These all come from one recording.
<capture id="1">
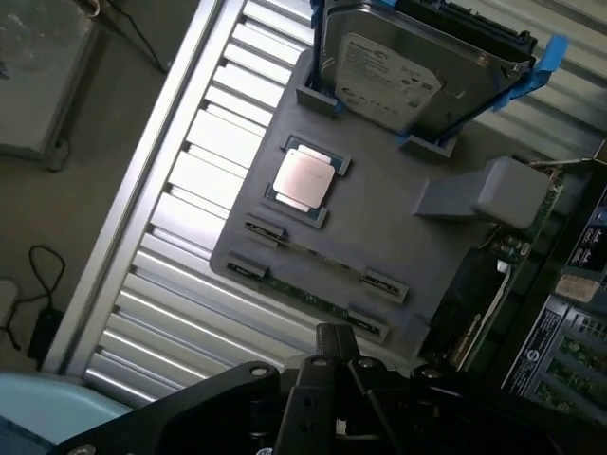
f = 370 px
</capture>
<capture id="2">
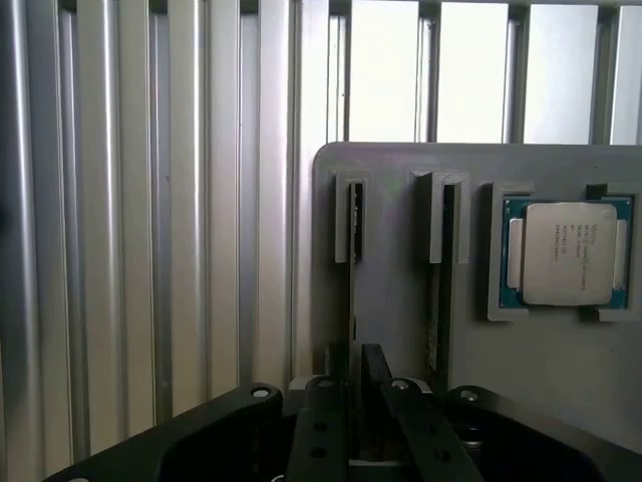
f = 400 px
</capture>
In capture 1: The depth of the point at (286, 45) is 0.321 meters.
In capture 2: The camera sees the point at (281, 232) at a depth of 0.180 meters.
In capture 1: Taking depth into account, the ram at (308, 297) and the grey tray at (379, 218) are 0.091 meters apart.
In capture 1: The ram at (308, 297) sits 0.323 meters from the camera.
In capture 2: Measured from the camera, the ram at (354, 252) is 0.153 meters away.
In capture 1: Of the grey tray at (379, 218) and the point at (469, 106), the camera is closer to the point at (469, 106).
